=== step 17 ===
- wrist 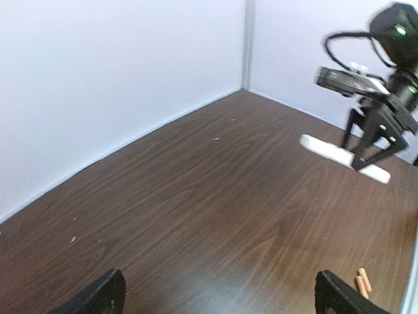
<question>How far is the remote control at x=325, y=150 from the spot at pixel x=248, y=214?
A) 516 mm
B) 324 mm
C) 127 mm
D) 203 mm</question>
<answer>D) 203 mm</answer>
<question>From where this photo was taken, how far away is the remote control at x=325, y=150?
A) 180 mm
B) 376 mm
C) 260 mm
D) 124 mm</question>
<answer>C) 260 mm</answer>
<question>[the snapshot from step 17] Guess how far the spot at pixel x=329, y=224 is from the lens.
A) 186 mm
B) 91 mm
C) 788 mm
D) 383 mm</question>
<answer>D) 383 mm</answer>
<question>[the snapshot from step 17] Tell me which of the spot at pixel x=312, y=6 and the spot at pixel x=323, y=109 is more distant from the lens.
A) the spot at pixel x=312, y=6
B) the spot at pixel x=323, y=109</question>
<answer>B) the spot at pixel x=323, y=109</answer>
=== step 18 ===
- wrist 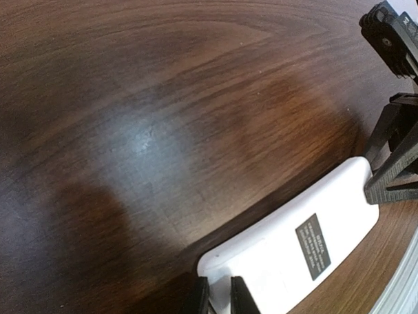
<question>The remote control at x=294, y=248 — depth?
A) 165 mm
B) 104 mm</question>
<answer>B) 104 mm</answer>
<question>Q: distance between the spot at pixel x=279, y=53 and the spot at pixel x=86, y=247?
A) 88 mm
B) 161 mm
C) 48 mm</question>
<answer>B) 161 mm</answer>
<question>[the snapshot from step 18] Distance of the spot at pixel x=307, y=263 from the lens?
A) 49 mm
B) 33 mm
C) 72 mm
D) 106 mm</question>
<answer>D) 106 mm</answer>
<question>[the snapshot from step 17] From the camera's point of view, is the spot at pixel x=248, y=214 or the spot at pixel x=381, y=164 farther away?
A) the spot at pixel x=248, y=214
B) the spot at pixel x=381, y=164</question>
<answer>B) the spot at pixel x=381, y=164</answer>
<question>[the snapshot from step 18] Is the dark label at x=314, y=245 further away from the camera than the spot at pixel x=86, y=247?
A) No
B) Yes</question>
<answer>B) Yes</answer>
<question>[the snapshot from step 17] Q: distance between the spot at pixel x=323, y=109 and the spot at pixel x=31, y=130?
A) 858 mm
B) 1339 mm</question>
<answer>A) 858 mm</answer>
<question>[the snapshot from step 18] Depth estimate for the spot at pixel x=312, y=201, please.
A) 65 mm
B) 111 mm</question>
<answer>B) 111 mm</answer>
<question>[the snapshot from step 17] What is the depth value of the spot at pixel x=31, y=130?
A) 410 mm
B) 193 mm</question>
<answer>A) 410 mm</answer>
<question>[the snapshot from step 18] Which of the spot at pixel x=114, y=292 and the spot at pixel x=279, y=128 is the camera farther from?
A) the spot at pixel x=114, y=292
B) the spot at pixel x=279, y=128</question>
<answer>B) the spot at pixel x=279, y=128</answer>
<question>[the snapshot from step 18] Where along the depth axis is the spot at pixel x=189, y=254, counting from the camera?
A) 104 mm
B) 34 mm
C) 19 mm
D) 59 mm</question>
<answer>A) 104 mm</answer>
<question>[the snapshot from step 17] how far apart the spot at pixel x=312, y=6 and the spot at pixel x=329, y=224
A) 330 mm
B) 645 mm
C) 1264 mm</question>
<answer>B) 645 mm</answer>
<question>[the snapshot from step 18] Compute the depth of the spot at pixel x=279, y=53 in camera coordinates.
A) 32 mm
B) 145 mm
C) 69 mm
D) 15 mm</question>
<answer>B) 145 mm</answer>
